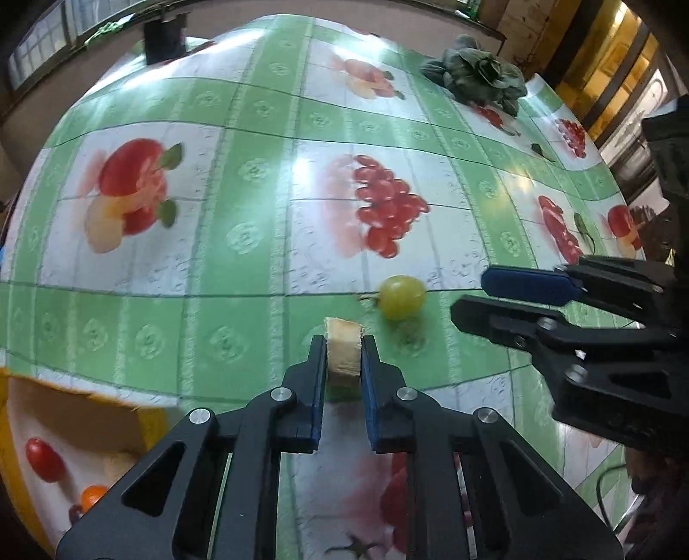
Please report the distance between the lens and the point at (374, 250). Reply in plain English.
165 millimeters, roughly.

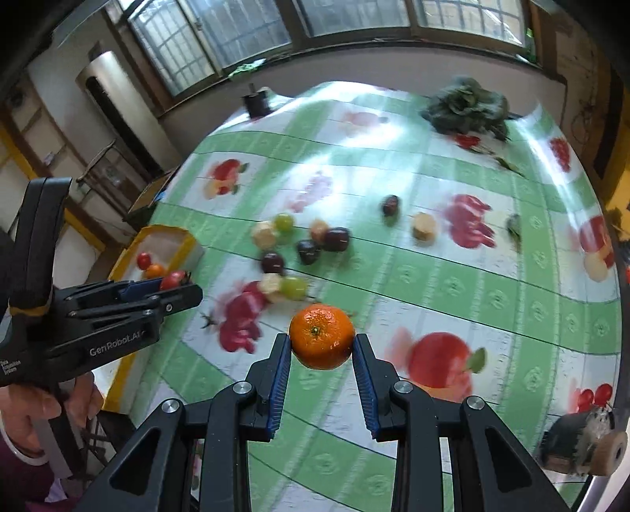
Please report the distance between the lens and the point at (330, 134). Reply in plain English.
393 millimeters, roughly.

